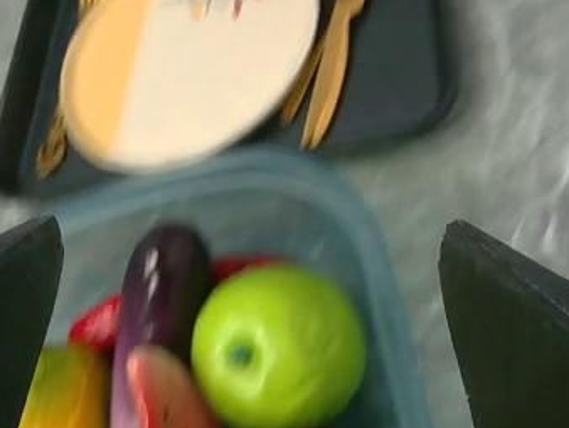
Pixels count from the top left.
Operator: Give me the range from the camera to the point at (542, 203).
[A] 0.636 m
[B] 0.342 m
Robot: B
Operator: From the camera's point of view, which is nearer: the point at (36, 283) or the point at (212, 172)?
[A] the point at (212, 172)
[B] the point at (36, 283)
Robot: B
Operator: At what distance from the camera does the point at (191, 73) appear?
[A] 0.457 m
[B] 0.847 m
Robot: A
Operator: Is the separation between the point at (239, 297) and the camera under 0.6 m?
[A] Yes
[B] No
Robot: A
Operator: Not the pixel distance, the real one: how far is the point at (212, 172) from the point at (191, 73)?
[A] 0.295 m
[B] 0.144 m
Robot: B
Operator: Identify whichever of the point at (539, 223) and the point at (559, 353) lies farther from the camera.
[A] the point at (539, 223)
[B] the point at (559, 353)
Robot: A
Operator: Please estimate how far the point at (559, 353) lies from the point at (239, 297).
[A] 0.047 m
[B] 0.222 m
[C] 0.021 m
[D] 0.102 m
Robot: B
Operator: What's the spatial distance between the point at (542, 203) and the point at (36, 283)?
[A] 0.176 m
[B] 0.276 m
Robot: B
